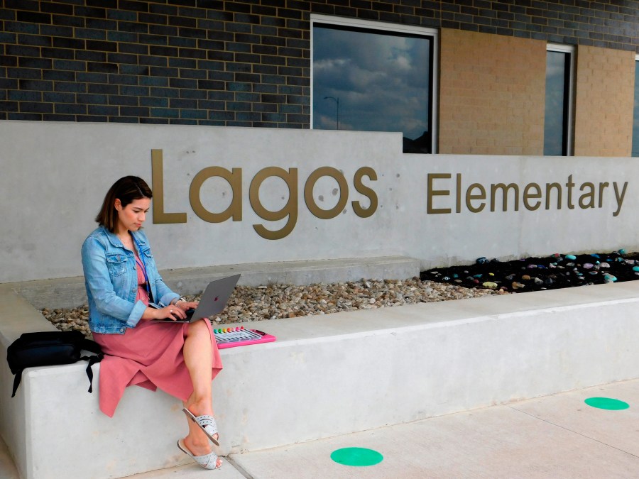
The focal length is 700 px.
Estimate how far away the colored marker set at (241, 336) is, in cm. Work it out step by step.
Opposite edges: (216, 343), (274, 335)
Actual size: about 30.5 cm
Size in pixels = sqrt((274 - 216)^2 + (343 - 335)^2) = 59 px
Depth = focal length * actual size / size in pixels = 700 * 30.5 / 59 = 361.9 cm
